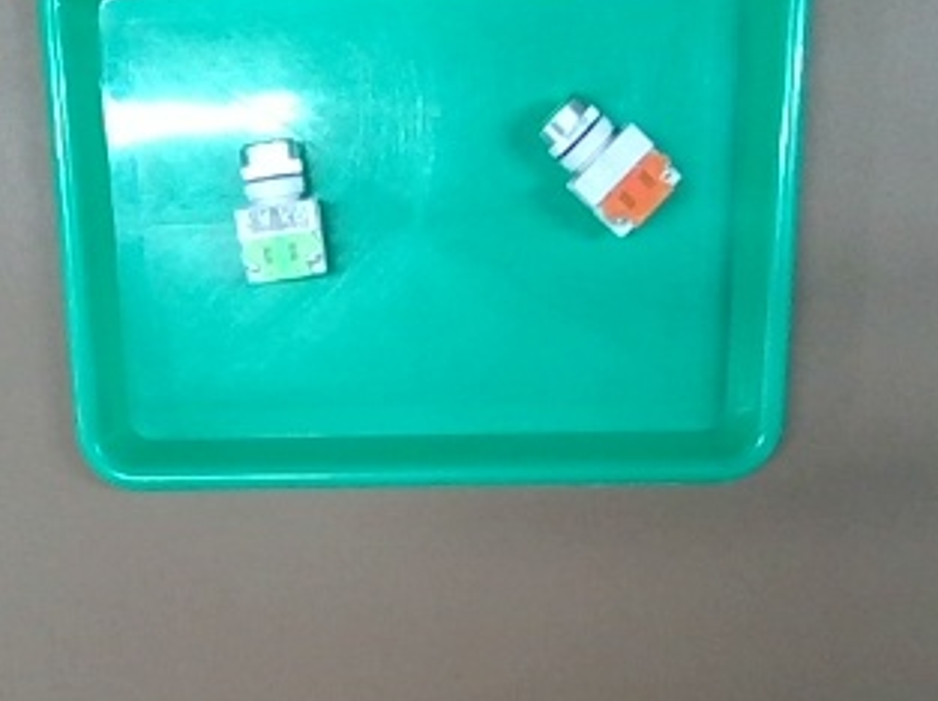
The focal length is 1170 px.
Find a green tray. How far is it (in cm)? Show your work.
Location: (486, 340)
Edges: (61, 220), (792, 189)
Apparent size = √((792 - 61)² + (220 - 189)²) = 732 px
True size ≈ 33.4 cm
Depth = focal length · true size / apparent size = 1170 · 33.4 / 732 = 53.4 cm
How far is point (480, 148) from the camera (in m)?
0.544
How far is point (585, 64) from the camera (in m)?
0.531
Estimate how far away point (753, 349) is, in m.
0.545
